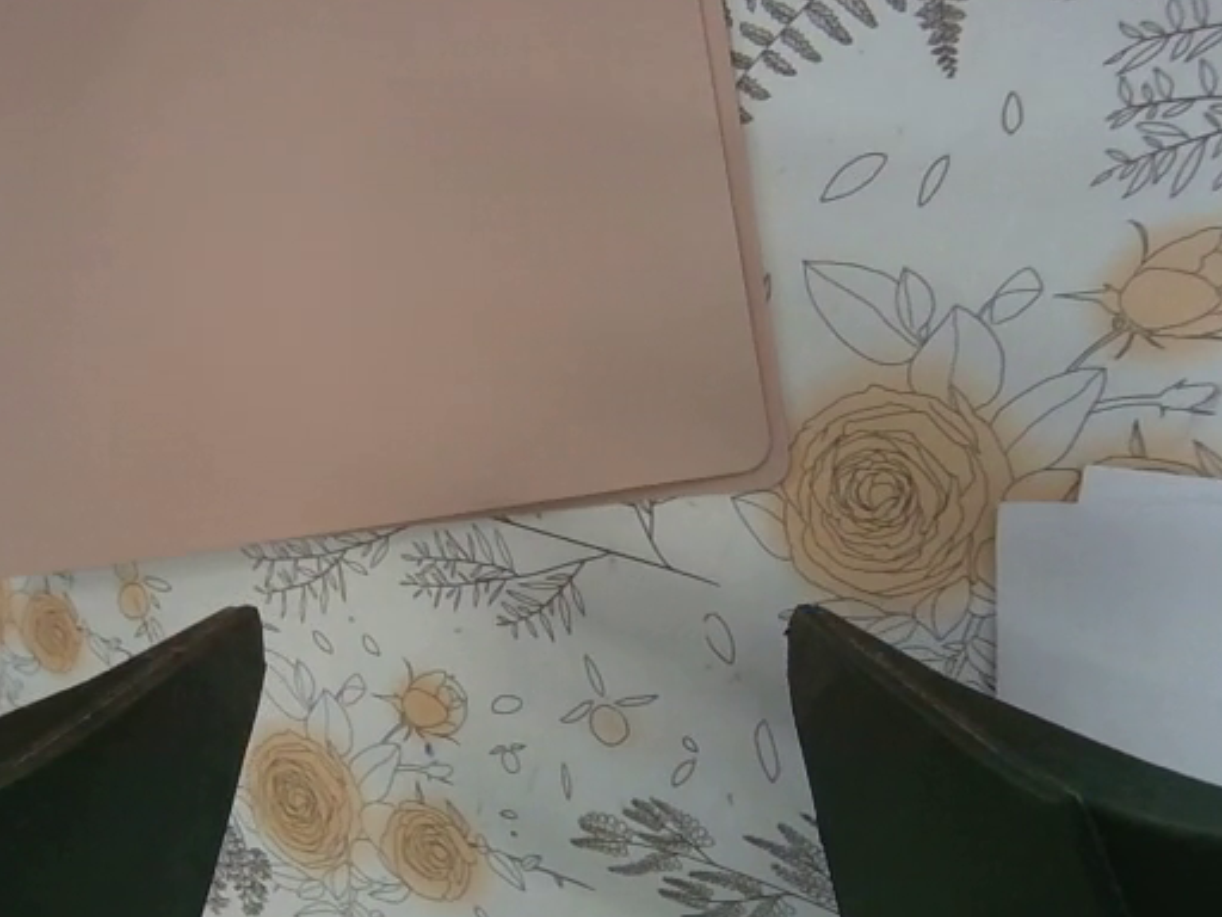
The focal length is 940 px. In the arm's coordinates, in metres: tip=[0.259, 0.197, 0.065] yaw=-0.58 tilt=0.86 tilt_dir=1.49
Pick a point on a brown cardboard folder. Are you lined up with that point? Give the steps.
Brown cardboard folder: pixel (299, 230)
Going straight down, the gripper lands at: (649, 569)
Offset right in the picture ≈ -0.085 m
Offset up in the picture ≈ 0.073 m
Picture right, in the arm's axes = (cos(yaw), sin(yaw)) = (cos(-0.58), sin(-0.58)) = (0.836, -0.548)
Picture up, in the arm's axes = (-sin(yaw), cos(yaw)) = (0.548, 0.836)
Move = offset right · picture right + offset up · picture up = -0.085 · (0.836, -0.548) + 0.073 · (0.548, 0.836) = (-0.031, 0.108) m
Target = tip + move = (0.259, 0.197) + (-0.031, 0.108) = (0.228, 0.305) m
Length of the move = √((-0.031)² + 0.108²) = 0.112 m
Lined up (within 0.02 m)? 0.112 ≥ 0.02, so no
